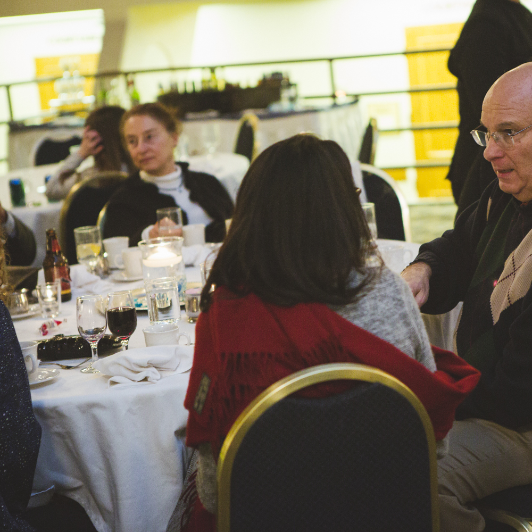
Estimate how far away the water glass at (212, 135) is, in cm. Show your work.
Opposite edges: (210, 120), (212, 154)
Actual size ≈ 27.9 cm
Size in pixels = √((212 - 210)² + (154 - 120)²) = 34 px
Focal length ≈ 730 px
Distance from the camera = focal length × actual size / size in pixels = 730 × 27.9 / 34 = 599.0 cm
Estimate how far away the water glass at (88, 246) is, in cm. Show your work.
Opposite edges: (87, 226), (92, 273)
Actual size ≈ 15.3 cm
Size in pixels = √((92 - 87)² + (273 - 226)²) = 47 px
Distance from the camera = focal length × actual size / size in pixels = 730 × 15.3 / 47 = 237.6 cm
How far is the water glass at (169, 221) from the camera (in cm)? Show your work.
Opposite edges: (169, 207), (169, 236)
Actual size ≈ 10.1 cm
Size in pixels = 236 - 207 = 29 px
Distance from the camera = focal length × actual size / size in pixels = 730 × 10.1 / 29 = 254.2 cm
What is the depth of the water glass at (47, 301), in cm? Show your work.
Opposite edges: (49, 282), (49, 318)
Actual size ≈ 9.7 cm
Size in pixels = 318 - 282 = 36 px
Distance from the camera = focal length × actual size / size in pixels = 730 × 9.7 / 36 = 196.7 cm
